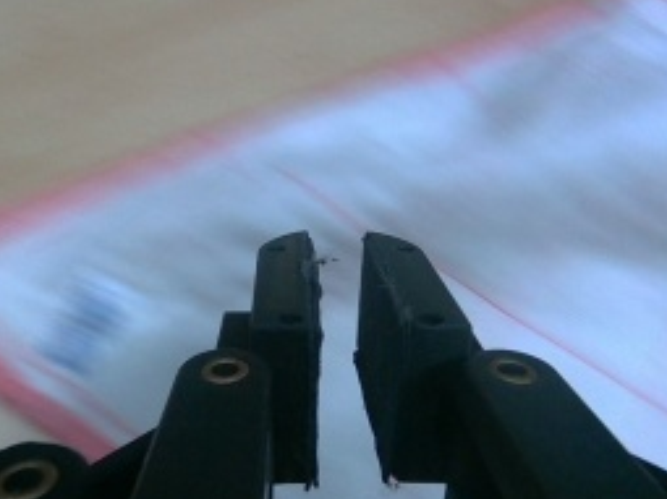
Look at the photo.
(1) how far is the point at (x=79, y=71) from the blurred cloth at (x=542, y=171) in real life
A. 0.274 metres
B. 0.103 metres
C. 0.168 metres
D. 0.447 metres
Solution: C. 0.168 metres
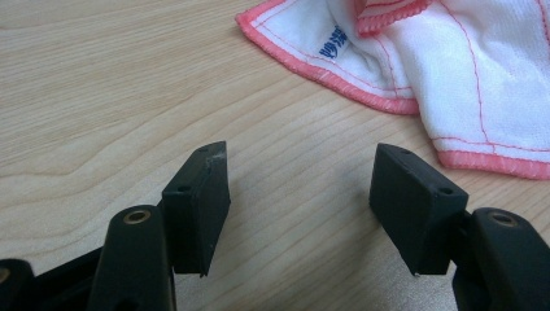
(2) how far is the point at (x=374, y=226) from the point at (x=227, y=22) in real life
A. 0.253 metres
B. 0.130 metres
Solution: B. 0.130 metres
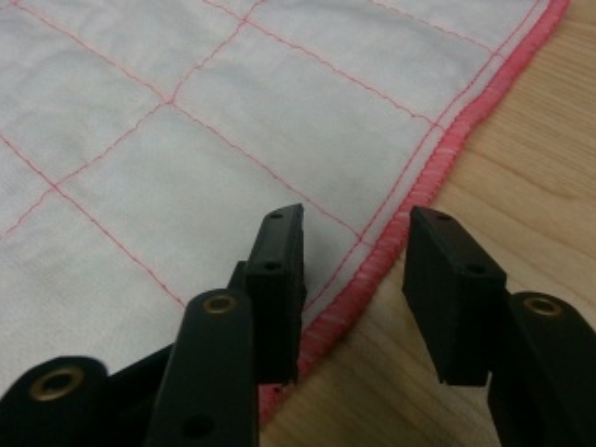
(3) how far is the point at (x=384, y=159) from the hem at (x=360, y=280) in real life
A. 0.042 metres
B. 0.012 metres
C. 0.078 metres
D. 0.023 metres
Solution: A. 0.042 metres
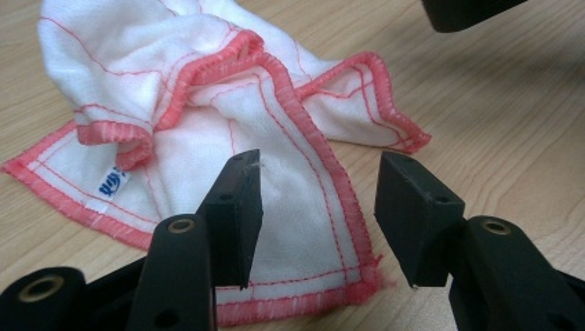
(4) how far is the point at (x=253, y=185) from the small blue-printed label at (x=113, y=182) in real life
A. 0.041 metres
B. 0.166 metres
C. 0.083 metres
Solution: C. 0.083 metres
